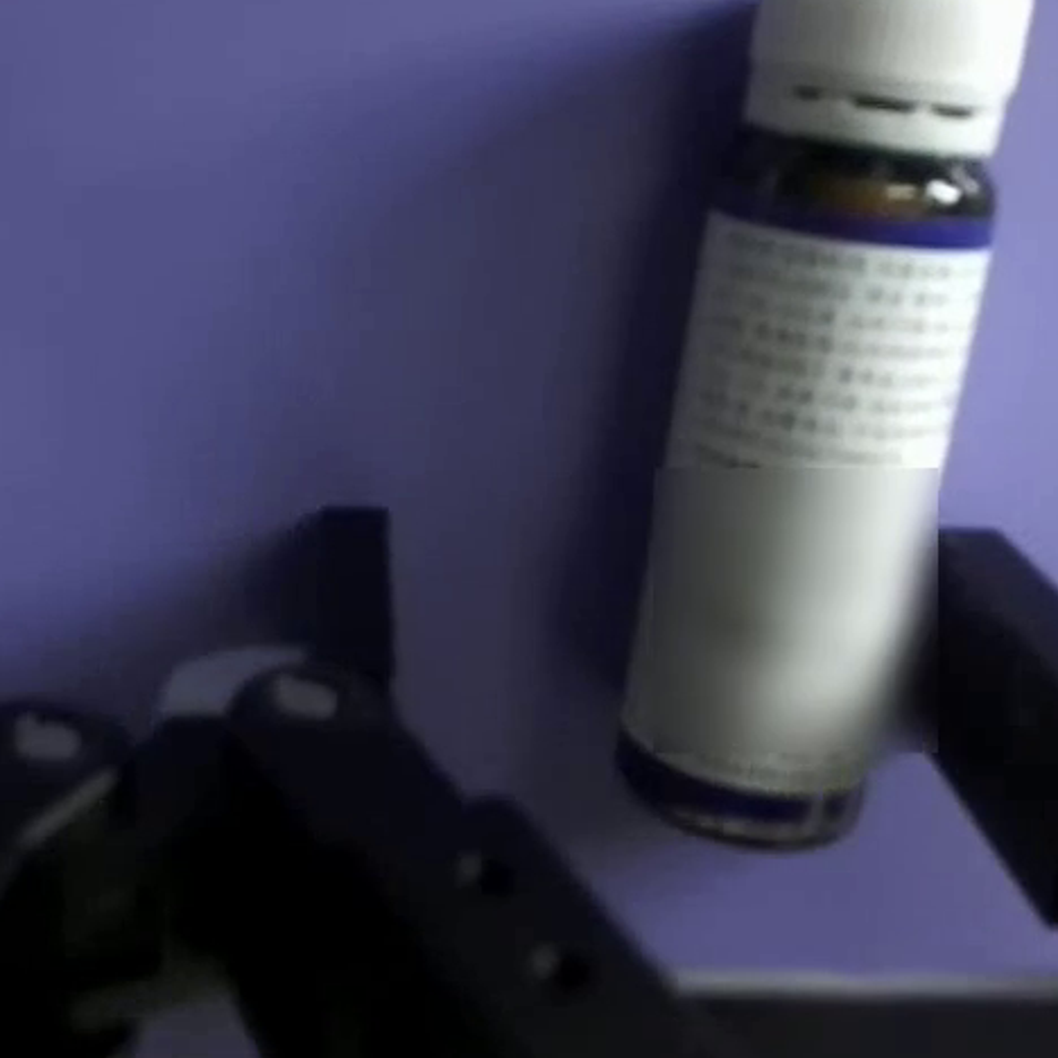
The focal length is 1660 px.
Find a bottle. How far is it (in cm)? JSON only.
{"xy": [839, 276], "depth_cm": 13.2}
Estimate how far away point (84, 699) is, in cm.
17.0
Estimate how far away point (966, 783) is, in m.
0.152
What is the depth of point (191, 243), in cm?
15.7
